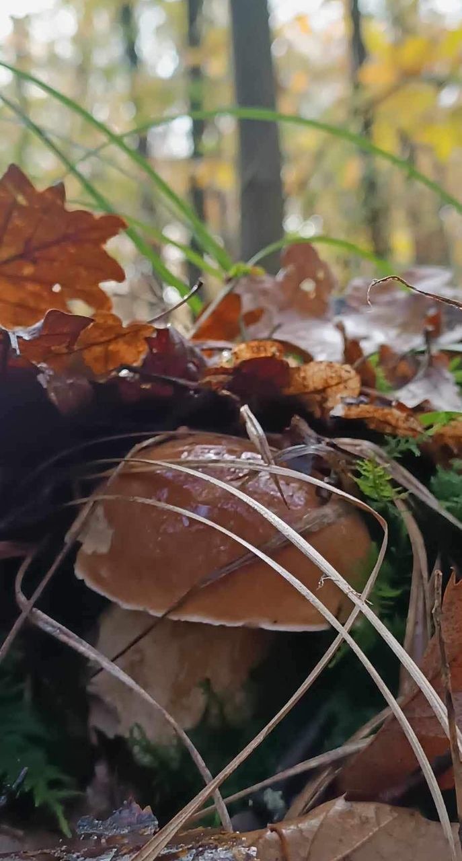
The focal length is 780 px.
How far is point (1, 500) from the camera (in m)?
0.247
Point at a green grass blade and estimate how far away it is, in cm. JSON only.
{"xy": [326, 242], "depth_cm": 38.5}
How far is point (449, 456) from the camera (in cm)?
26.4
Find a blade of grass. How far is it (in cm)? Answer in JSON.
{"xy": [159, 237], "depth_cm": 37.1}
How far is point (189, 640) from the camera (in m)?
0.241
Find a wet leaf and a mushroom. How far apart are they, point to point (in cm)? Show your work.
Wet leaf: pixel (384, 418), depth ≈ 25.4 cm
Mushroom: pixel (199, 552), depth ≈ 21.9 cm
Offset in the image plane ≈ 7.0 cm
Depth offset = 25.4 - 21.9 = 3.5 cm
Total distance = √(offset in the image plane² + depth offset²) = √(7.0² + 3.5²) = 7.8 cm
